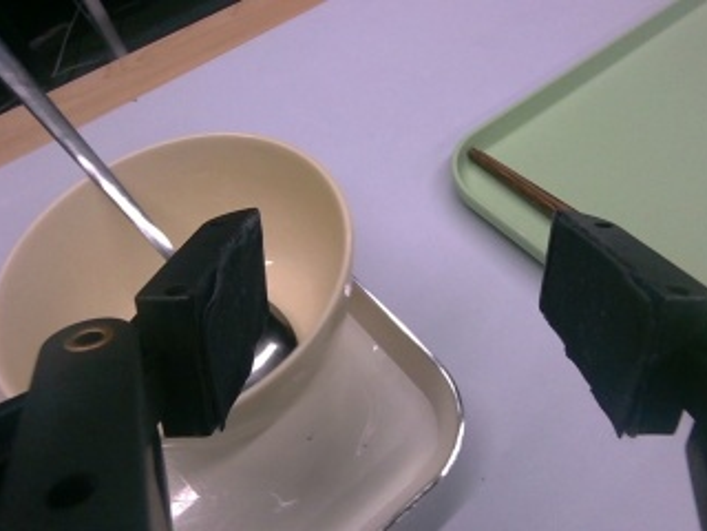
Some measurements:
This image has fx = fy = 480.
What is the distance between the camera and the spot at (219, 375)? Give it in cm. 8.1
Of the bowl at pixel (107, 255) and the spot at (458, 237), which lies nearer to the camera? bowl at pixel (107, 255)
The spot at (480, 492) is how far from the camera? Give it in cm. 16.8
Give me the depth of the spot at (414, 288). Give it in cm. 22.1
